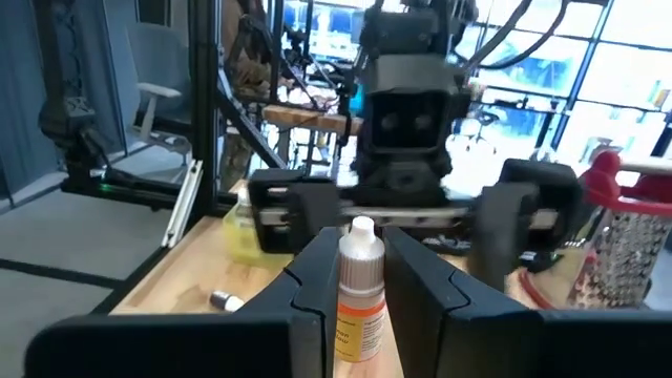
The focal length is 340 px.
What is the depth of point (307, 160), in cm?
288.3
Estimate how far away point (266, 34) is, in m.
1.58
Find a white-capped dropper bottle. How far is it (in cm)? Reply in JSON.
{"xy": [360, 323], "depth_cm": 10.3}
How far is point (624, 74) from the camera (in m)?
3.57
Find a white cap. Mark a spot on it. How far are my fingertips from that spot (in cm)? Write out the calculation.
Where the fingertips would meet: at (367, 244), depth ≈ 10.9 cm
White cap: at (360, 246), depth ≈ 9.6 cm
Forward = object depth - fingertip depth = 9.6 - 10.9 = -1.3 cm
Right of the fingertips ≈ -0.3 cm
Down from the fingertips ≈ -0.2 cm
Distance = √(forward² + right² + down²) = √((-1.3)² + (-0.3)² + (-0.2)²) = 1.3 cm
